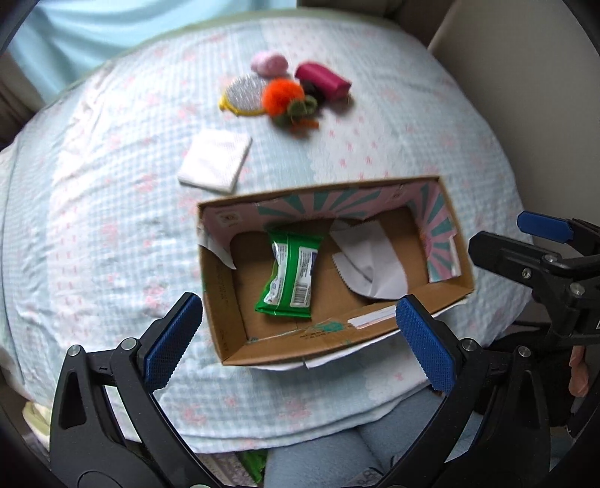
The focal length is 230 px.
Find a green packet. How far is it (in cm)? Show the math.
Pixel: (286, 294)
Edges: (282, 315), (295, 233)
Size in pixels = √((295 - 282)² + (315 - 233)²) = 83 px
True size ≈ 10.9 cm
Distance = focal length × true size / size in pixels = 230 × 10.9 / 83 = 30.2 cm
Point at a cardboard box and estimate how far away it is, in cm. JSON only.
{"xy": [413, 210], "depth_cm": 34.7}
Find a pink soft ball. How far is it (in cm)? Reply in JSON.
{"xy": [267, 63], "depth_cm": 35.4}
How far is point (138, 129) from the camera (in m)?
0.346
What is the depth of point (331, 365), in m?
0.289
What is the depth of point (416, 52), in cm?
48.8
